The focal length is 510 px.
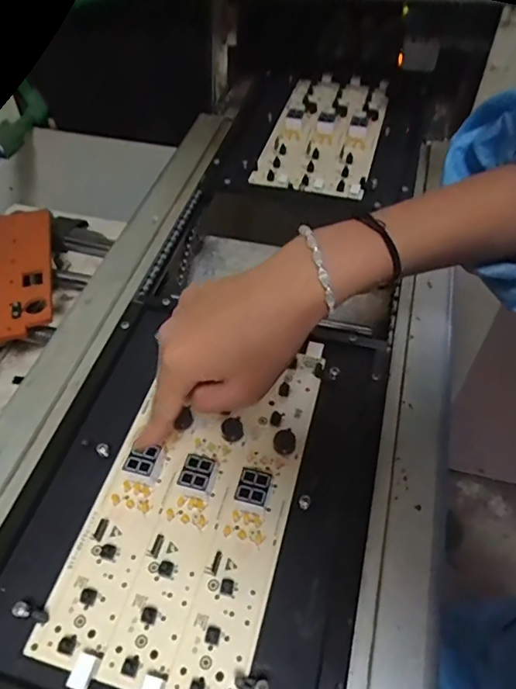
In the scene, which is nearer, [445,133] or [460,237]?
[460,237]

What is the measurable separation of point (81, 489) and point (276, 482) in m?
0.138

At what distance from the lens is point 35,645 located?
12.00 inches

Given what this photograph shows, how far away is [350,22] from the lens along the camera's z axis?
72.3cm

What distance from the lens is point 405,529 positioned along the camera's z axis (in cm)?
33.4

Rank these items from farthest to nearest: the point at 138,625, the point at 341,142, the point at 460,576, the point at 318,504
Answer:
the point at 460,576 > the point at 341,142 > the point at 318,504 > the point at 138,625

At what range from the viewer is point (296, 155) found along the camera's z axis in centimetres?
61.7

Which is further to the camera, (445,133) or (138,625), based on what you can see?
(445,133)

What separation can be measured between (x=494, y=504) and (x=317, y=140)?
0.893m

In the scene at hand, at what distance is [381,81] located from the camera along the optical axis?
2.279 ft

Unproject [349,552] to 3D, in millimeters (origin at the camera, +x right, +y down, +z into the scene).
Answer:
(59, 135, 330)

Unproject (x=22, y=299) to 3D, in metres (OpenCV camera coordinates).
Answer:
(-0.247, -0.047, 0.536)

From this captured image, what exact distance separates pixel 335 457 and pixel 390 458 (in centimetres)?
3.9

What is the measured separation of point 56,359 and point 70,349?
0.014 meters

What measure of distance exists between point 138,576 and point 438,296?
0.329 metres

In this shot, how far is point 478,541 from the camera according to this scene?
1.064 meters

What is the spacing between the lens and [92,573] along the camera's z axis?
32.9cm

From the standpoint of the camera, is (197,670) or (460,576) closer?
(197,670)

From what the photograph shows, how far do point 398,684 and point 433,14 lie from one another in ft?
2.200

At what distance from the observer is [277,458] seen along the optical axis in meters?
0.375

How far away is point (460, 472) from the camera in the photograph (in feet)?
3.796

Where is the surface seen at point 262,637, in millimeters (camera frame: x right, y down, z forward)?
(3, 174, 303)

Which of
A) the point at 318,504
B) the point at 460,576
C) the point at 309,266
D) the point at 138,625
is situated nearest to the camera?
the point at 309,266
